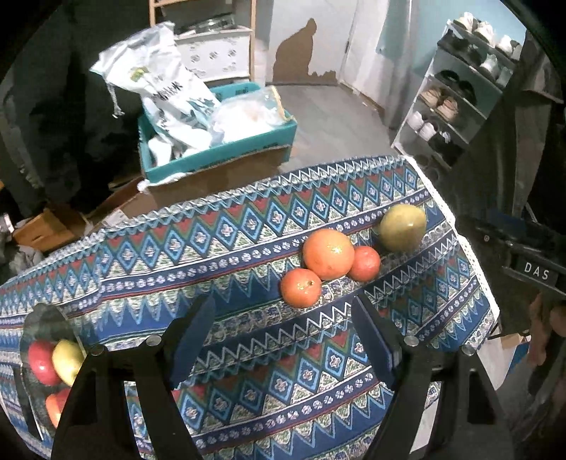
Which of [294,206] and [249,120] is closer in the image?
[294,206]

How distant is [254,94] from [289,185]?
0.245 meters

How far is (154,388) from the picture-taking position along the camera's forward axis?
47 mm

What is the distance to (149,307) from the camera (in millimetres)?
219

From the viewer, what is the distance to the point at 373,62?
1.096 metres

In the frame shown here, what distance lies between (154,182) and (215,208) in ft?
0.676

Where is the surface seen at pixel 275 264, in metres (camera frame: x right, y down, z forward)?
(-0.008, 0.034, 0.284)

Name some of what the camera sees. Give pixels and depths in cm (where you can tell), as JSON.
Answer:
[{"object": "teal crate", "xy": [219, 152], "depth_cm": 40.3}, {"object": "yellow-green mango", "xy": [403, 228], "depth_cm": 27.0}, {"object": "red apple", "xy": [42, 361]}, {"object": "shoe rack", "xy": [460, 99]}, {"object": "glass bowl", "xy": [39, 318]}, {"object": "patterned tablecloth", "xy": [226, 254], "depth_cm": 27.7}]

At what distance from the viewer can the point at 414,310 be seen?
26.7 centimetres

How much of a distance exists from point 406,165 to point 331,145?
2.328 ft

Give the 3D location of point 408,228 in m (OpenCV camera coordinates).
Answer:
(0.178, -0.014, 0.268)

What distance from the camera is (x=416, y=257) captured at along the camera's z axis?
0.308 meters

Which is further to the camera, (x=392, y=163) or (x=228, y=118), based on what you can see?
(x=228, y=118)

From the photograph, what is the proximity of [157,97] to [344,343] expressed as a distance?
1.760 ft

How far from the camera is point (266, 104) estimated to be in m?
0.413

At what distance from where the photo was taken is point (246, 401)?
0.193 meters

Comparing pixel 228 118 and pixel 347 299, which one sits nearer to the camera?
pixel 347 299

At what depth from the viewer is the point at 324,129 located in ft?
3.529
